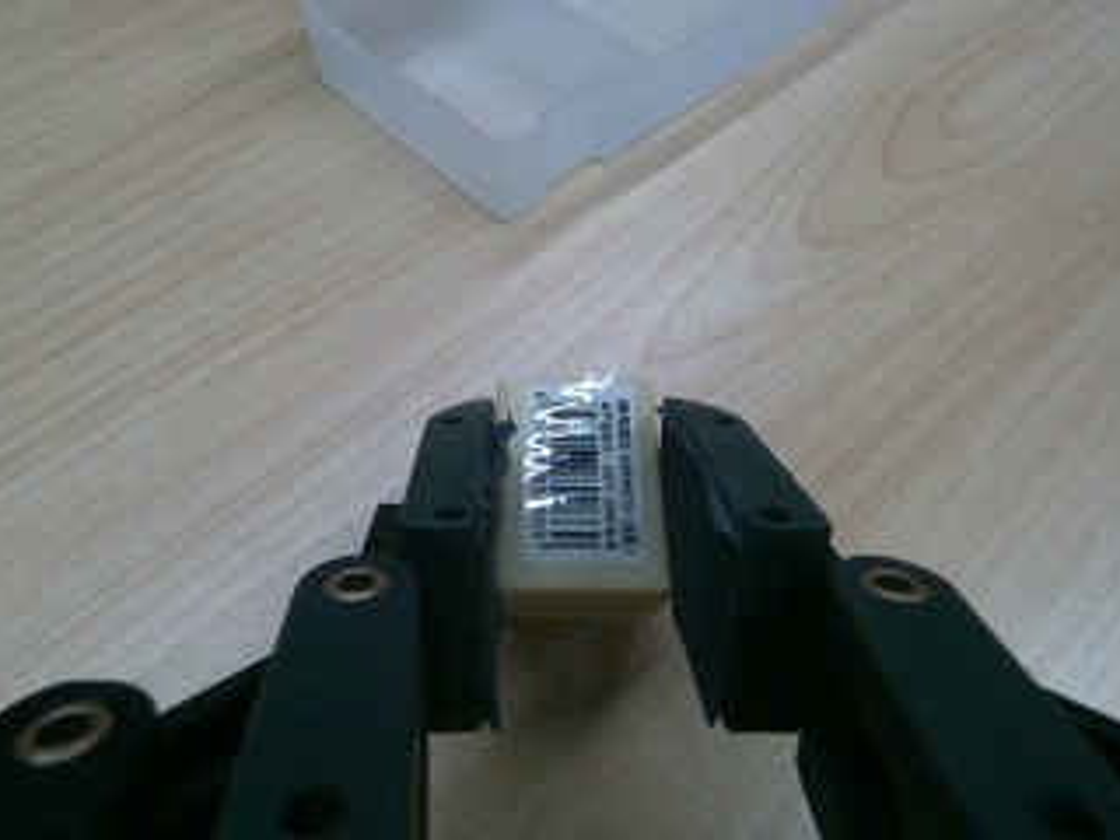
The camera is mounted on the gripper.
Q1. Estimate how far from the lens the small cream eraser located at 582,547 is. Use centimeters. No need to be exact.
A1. Looks like 9 cm.

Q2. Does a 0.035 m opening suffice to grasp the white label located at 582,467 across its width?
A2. yep

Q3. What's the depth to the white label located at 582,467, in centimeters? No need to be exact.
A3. It's about 10 cm away.

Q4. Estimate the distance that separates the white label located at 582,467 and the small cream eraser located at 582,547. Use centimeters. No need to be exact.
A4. Roughly 1 cm.

